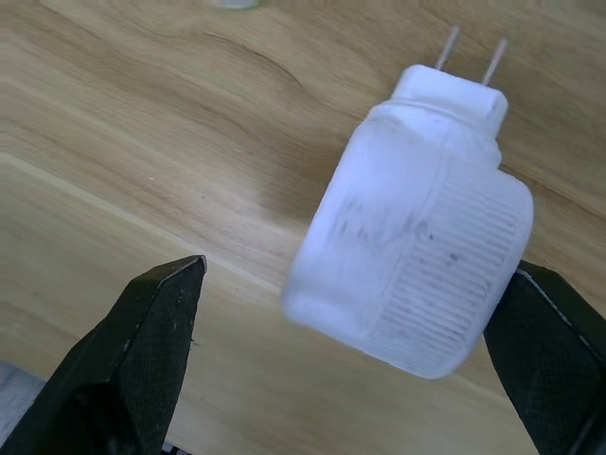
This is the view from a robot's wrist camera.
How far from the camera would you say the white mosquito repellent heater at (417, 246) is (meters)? Approximately 0.081 meters
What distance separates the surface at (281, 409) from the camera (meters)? Approximately 0.169 meters
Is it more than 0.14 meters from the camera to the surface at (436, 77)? No
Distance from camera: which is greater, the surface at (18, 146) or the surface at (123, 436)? The surface at (18, 146)
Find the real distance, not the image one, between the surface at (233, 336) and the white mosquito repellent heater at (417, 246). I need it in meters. Approximately 0.103 meters
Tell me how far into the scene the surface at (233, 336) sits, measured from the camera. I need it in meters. Approximately 0.158 meters
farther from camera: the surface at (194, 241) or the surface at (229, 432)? The surface at (229, 432)
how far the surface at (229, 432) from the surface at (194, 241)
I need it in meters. Approximately 0.099 meters
